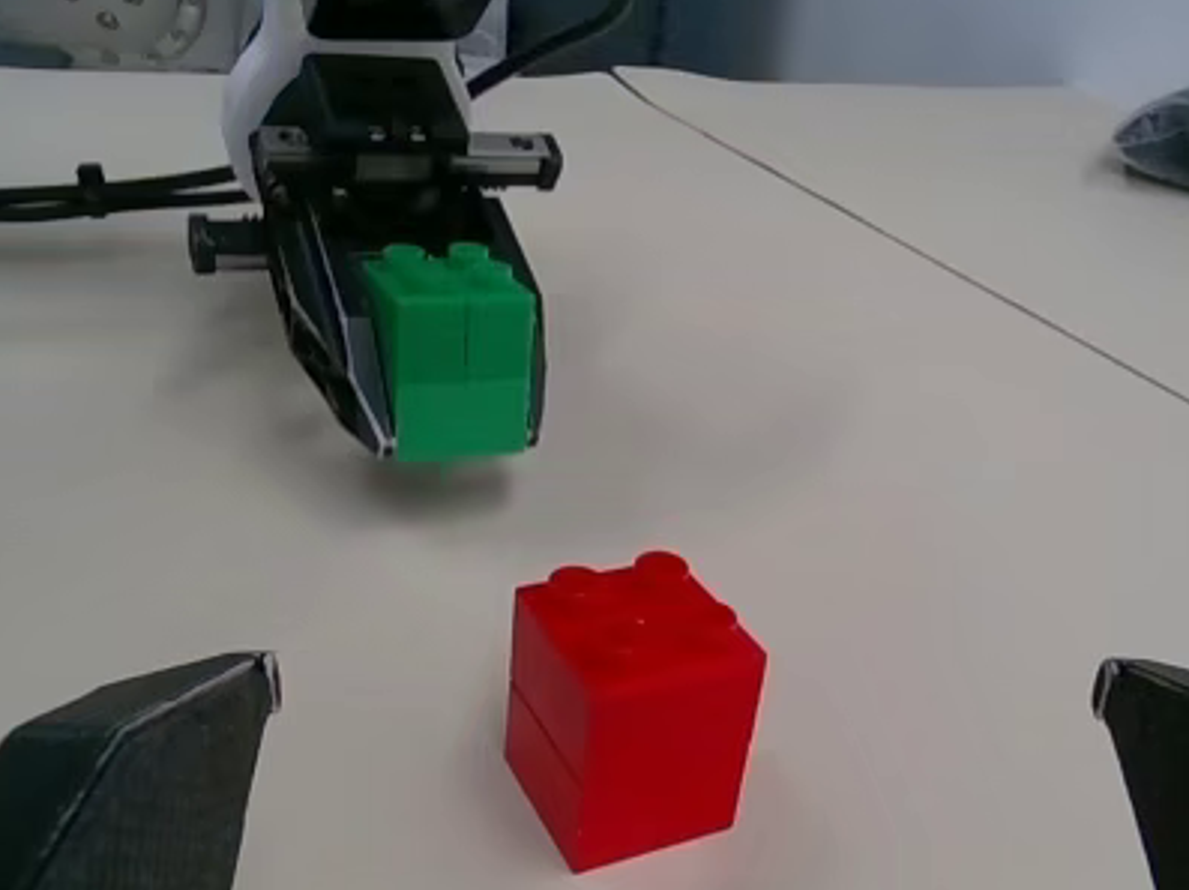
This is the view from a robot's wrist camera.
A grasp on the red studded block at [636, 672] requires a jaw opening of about 4 cm.
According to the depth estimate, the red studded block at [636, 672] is 18 cm from the camera.
